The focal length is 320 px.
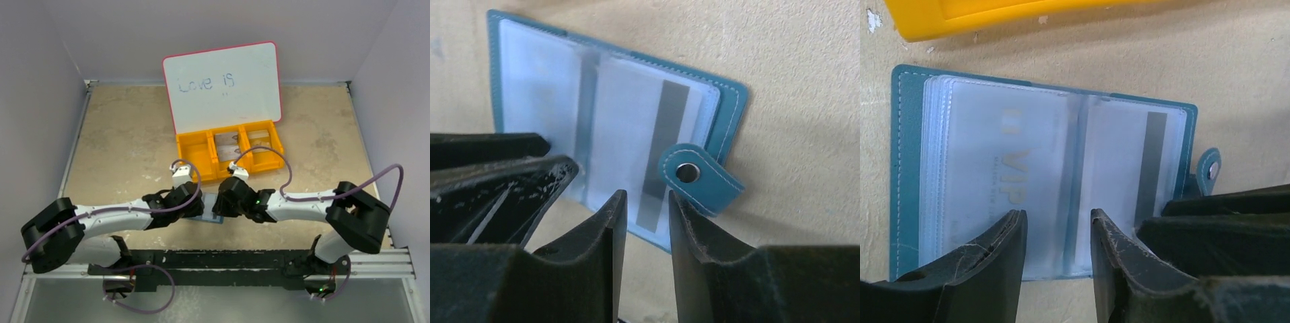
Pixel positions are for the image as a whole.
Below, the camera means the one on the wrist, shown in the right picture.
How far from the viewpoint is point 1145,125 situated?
0.179 m

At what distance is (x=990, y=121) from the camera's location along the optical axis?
14.7 centimetres

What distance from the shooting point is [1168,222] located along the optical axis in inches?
5.90

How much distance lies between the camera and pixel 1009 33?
146 millimetres

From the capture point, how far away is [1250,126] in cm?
20.9

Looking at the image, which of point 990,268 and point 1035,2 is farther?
point 1035,2

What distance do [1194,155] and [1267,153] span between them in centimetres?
6.4

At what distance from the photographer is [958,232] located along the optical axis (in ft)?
0.500

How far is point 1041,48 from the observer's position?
0.152m

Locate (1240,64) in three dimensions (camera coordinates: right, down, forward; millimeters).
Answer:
(103, -60, 197)

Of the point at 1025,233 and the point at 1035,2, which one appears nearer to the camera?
the point at 1035,2

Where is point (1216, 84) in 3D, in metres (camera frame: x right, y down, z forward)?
(0.086, -0.047, 0.193)

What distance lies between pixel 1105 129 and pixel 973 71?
2.84 inches

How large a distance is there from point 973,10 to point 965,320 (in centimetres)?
9.7

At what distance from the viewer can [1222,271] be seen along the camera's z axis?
0.135 meters

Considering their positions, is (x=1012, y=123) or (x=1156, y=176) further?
(x=1156, y=176)

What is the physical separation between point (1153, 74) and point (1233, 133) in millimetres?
72

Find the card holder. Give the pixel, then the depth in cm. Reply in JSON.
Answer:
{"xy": [1051, 168], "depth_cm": 16.2}
